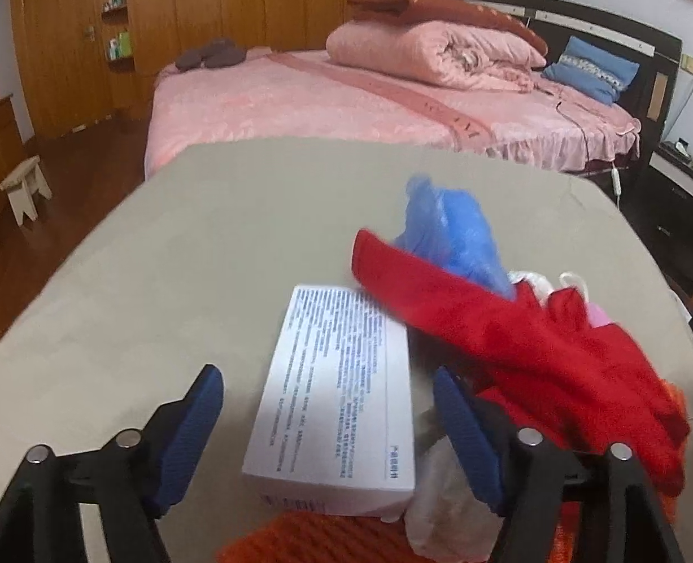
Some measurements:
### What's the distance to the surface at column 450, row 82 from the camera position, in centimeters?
Approximately 90.3 cm

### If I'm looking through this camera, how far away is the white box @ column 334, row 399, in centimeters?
Approximately 11.9 cm

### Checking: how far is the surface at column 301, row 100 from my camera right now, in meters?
Approximately 0.751 m

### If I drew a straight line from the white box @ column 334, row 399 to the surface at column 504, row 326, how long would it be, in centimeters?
Approximately 7.0 cm

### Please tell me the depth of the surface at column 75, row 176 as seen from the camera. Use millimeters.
Approximately 1614 mm

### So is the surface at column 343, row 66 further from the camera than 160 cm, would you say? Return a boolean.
False

